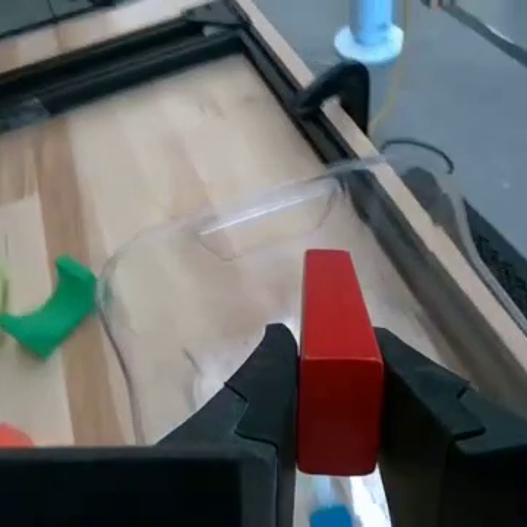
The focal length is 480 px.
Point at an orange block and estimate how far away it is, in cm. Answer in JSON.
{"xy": [5, 431], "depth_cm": 25.5}
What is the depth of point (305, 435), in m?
0.089
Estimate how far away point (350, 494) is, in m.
0.244
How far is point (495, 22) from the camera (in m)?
1.826
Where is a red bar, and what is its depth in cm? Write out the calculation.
Location: (340, 353)
Edge pixels: (301, 361), (383, 364)
Apparent size = √((383 - 301)² + (364 - 361)²) = 82 px
Real size ≈ 1.5 cm
Distance from the camera = focal length · real size / apparent size = 480 · 1.5 / 82 = 8.8 cm
